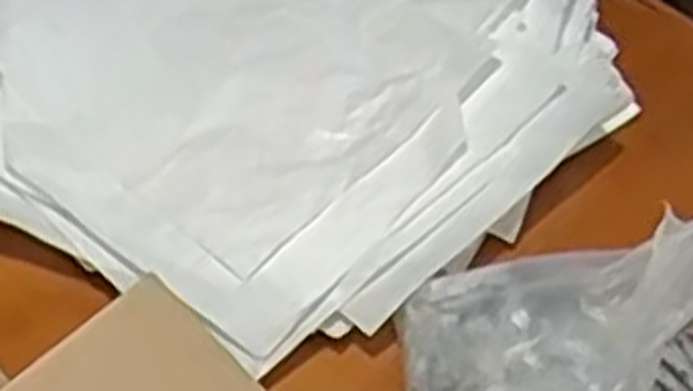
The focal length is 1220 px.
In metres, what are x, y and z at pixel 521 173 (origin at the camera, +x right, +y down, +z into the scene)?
(0.099, -0.013, 0.688)

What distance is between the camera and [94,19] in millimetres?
780

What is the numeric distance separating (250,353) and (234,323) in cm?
1.9

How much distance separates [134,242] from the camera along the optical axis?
0.676 metres

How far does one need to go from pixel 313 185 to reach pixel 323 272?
2.39 inches

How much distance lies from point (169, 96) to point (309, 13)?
0.109 meters

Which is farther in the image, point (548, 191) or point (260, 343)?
point (548, 191)

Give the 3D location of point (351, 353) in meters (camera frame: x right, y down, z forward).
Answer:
(0.003, 0.084, 0.648)

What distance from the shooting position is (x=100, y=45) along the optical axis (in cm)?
76.7

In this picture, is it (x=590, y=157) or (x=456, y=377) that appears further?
(x=590, y=157)

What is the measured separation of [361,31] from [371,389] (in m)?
0.242

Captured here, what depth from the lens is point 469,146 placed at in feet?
2.283

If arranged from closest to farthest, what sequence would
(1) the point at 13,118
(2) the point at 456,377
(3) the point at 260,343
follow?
(2) the point at 456,377
(3) the point at 260,343
(1) the point at 13,118

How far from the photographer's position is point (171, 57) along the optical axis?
77.0cm

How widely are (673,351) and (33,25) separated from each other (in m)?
0.436

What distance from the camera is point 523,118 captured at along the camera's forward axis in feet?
2.330

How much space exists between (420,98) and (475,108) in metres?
0.034

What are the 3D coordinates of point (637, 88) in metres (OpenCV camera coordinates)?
(0.184, -0.068, 0.765)

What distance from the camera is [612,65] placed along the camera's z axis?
764mm

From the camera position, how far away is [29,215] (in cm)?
69.3

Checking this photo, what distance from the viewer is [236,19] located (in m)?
0.791

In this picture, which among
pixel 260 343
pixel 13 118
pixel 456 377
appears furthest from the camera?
pixel 13 118

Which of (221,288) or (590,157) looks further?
(590,157)
